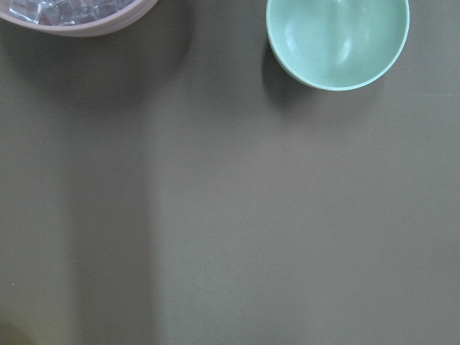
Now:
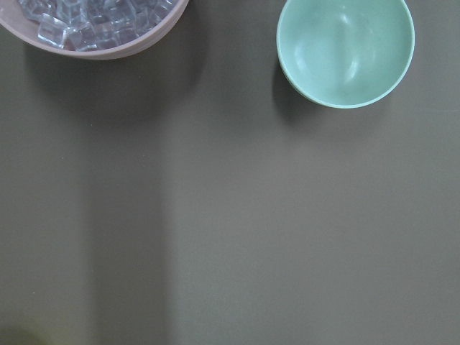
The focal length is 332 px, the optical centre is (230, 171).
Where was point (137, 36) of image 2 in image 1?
[117, 11]
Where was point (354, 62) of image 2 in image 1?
[347, 43]
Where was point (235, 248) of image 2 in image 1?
[223, 235]
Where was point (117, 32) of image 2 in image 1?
[96, 7]
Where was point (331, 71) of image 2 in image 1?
[323, 52]
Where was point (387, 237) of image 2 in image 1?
[377, 224]
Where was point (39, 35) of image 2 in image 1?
[10, 9]
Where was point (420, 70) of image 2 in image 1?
[413, 52]
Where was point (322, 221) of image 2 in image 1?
[312, 208]
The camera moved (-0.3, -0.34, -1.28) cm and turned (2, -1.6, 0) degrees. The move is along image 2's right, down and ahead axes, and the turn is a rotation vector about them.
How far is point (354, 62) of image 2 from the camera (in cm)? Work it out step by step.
In image 1: (347, 43)
Lens distortion: small
With the camera's turn undone = (347, 43) rotated by (-2, 1.6, 0) degrees = (356, 55)
Disparity in y = 55 - 62 = -7 px, too small to triangulate
Estimated depth: about 37.0 cm
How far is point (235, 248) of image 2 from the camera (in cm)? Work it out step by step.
In image 1: (223, 235)
Lens distortion: small
With the camera's turn undone = (223, 235) rotated by (-2, 1.6, 0) degrees = (232, 247)
Disparity in x = 232 - 235 = -3 px, too small to triangulate
Estimated depth: about 38.2 cm
